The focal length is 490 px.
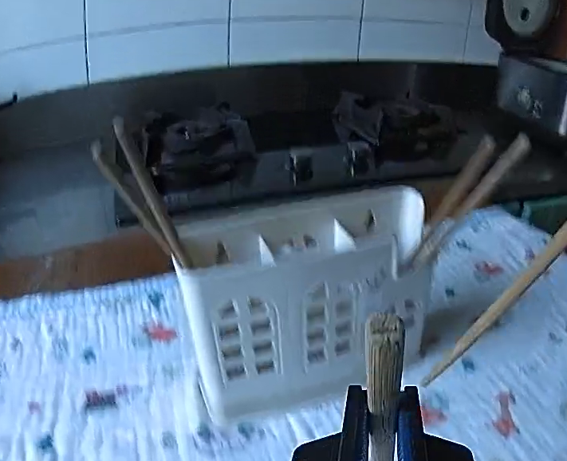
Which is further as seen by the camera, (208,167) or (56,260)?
(208,167)

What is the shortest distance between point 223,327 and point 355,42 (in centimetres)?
103.0

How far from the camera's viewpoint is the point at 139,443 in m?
0.349

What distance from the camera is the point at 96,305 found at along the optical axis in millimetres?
504

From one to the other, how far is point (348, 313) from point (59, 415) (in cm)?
26.4

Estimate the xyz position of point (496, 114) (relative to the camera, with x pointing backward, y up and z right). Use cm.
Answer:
(-121.8, 32.6, 56.1)

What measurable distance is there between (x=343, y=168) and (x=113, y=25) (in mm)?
619

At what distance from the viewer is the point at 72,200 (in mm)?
774

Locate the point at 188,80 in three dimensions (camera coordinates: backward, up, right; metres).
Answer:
(-1.075, 0.340, -0.225)

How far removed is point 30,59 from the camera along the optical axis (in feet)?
3.133

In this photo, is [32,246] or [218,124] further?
[218,124]

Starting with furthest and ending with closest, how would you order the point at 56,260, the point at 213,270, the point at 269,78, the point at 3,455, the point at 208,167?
1. the point at 269,78
2. the point at 208,167
3. the point at 56,260
4. the point at 3,455
5. the point at 213,270

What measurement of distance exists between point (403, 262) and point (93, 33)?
3.072 ft

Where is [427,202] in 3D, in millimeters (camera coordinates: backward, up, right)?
(-727, 45, 218)

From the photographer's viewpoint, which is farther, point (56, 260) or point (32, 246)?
point (32, 246)

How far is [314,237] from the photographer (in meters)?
0.382

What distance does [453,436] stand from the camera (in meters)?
0.336

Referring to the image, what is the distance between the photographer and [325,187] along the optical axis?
79.2 centimetres

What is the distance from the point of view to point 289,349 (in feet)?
1.136

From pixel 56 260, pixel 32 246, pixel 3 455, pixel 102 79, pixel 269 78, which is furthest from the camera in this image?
pixel 269 78

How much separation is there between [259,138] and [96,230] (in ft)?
1.408

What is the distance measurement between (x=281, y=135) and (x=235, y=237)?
27.34 inches

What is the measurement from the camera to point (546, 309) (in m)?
0.474
